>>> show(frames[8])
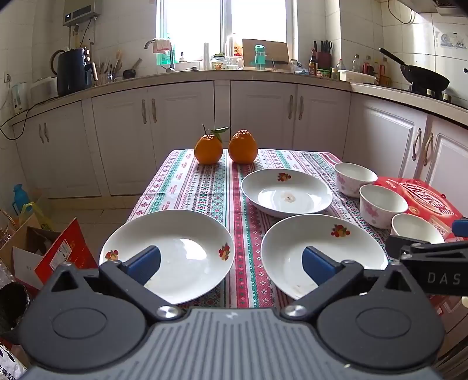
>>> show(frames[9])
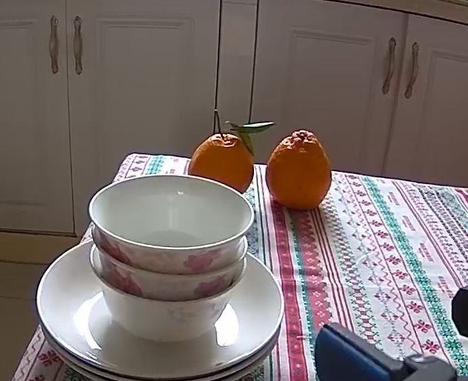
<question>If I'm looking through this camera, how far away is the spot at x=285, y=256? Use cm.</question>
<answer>That's 51.9 centimeters.</answer>
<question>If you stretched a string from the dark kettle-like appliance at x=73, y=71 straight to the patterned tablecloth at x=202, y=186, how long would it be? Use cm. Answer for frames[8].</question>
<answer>~126.2 centimeters</answer>
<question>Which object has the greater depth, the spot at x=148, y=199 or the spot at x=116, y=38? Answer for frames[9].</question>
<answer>It would be the spot at x=116, y=38.</answer>
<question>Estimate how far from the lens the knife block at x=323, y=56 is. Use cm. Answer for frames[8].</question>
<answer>The knife block at x=323, y=56 sits about 131.1 centimeters away.</answer>
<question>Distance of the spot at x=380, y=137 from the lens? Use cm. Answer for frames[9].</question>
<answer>It's about 129.5 centimeters away.</answer>
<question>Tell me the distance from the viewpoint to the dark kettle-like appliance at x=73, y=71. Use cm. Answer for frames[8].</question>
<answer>Somewhere near 91.3 centimeters.</answer>
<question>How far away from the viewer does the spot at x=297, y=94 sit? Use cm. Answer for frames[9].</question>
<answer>Its depth is about 123.8 centimeters.</answer>
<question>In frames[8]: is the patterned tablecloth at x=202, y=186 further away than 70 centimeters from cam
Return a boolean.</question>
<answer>false</answer>
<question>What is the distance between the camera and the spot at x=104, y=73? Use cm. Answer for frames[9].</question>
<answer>About 118.3 centimeters.</answer>
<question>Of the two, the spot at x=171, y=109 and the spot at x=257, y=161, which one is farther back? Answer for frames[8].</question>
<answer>The spot at x=171, y=109 is further.</answer>
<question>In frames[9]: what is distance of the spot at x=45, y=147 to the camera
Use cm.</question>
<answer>That's 125.2 centimeters.</answer>
